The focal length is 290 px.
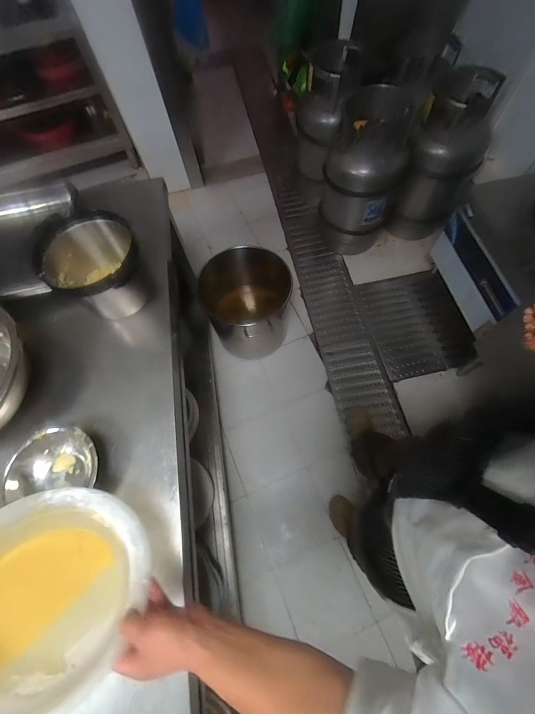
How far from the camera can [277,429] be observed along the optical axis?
4.432ft

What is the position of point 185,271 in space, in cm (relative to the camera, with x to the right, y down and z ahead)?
(-34.3, -35.7, 122.7)

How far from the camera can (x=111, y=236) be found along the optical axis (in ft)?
2.325

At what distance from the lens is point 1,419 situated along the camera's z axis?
2.134 ft

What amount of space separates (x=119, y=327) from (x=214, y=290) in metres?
0.578

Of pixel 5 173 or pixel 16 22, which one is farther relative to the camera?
pixel 5 173

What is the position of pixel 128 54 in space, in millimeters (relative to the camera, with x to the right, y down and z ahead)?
(-528, -1149, 1118)

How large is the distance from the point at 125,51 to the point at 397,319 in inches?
61.22

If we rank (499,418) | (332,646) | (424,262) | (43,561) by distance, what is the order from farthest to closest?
(424,262) → (499,418) → (332,646) → (43,561)

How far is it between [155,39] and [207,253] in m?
0.862

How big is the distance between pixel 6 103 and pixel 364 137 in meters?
1.748

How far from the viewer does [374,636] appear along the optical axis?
3.344 ft

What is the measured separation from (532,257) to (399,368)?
0.631m

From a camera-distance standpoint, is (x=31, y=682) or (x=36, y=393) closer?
(x=31, y=682)

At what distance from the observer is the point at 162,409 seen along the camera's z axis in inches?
26.33

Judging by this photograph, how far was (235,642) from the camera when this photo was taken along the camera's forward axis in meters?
0.363

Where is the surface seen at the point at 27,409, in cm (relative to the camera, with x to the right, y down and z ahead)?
(-56.3, 12.3, 69.1)

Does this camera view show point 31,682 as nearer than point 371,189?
Yes

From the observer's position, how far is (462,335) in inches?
52.24

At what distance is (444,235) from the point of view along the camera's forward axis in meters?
1.178

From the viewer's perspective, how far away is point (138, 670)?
1.216ft

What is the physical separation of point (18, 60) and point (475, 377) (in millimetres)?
2469

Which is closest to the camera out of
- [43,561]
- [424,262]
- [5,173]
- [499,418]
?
[43,561]
